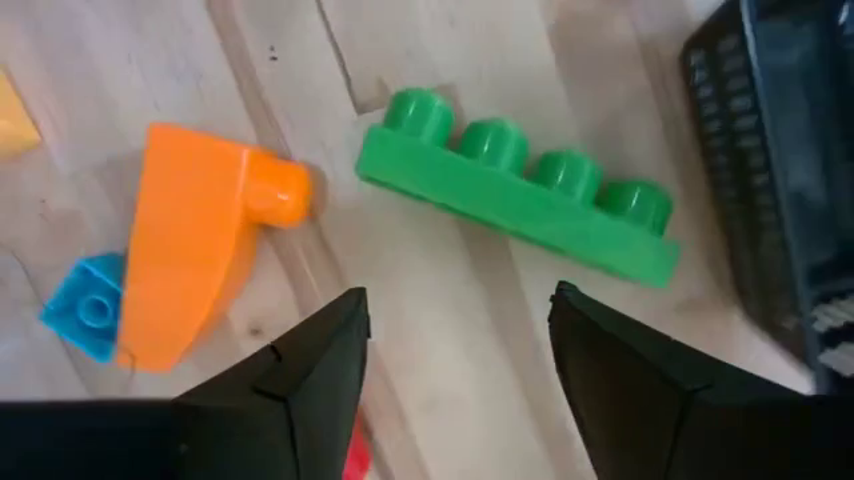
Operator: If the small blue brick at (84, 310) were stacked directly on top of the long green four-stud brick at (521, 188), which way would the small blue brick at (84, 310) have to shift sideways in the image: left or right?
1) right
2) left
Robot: 1
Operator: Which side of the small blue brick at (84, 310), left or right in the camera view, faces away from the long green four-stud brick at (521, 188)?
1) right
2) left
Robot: 2
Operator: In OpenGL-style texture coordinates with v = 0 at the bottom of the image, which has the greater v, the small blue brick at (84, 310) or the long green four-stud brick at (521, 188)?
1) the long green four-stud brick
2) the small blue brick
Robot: 1
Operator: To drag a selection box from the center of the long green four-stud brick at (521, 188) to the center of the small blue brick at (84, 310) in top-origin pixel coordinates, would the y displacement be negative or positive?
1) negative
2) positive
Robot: 2
